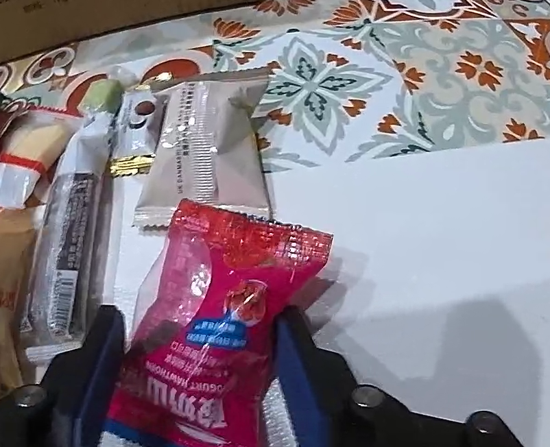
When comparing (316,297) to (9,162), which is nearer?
(316,297)

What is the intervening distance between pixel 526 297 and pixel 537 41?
168 millimetres

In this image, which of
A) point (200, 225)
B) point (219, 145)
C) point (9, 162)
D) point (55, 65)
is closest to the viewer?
point (200, 225)

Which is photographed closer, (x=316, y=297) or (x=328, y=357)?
(x=328, y=357)

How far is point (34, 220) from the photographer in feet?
0.52

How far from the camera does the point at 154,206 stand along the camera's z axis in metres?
0.15

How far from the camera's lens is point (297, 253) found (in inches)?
4.70

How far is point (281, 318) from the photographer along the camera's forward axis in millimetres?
113

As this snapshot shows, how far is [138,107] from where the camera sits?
18.1 cm

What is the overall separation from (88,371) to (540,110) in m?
0.21

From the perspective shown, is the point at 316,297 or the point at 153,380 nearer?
the point at 153,380

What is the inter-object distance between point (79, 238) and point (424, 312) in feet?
0.40

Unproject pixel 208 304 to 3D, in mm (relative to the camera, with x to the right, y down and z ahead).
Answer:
(-18, 22, 112)

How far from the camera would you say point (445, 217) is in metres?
0.15

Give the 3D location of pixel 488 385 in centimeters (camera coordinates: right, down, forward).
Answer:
(7.0, 5.1, 11.6)

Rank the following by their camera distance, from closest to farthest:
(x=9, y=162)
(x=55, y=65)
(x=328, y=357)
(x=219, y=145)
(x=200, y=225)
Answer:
1. (x=328, y=357)
2. (x=200, y=225)
3. (x=219, y=145)
4. (x=9, y=162)
5. (x=55, y=65)

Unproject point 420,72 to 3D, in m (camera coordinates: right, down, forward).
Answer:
(0.075, -0.073, 0.193)

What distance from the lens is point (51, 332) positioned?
0.12 meters

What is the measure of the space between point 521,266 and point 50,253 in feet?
0.56

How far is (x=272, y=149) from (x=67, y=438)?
0.14 meters

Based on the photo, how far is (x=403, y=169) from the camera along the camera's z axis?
0.16 m

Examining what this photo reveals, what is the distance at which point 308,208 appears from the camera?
0.16 meters

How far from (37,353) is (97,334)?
1.83 inches
